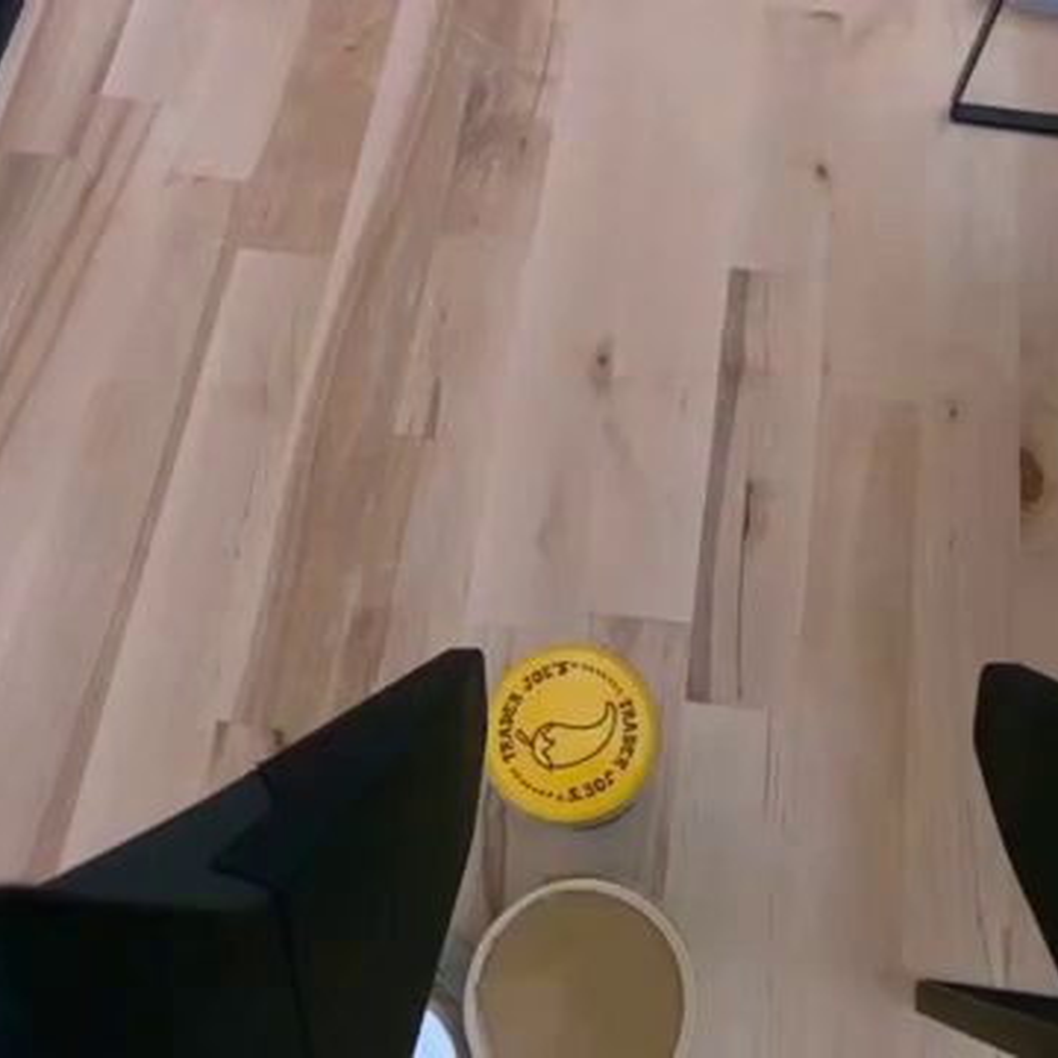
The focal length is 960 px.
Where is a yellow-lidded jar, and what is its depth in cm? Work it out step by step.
Pixel: (571, 733)
Opposite edges: (571, 645), (571, 824)
Apparent size = 824 - 645 = 179 px
True size ≈ 4.8 cm
Depth = focal length * true size / apparent size = 960 * 4.8 / 179 = 25.7 cm
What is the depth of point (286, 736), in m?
0.364
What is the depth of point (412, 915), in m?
0.082
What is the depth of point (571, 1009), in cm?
23.8
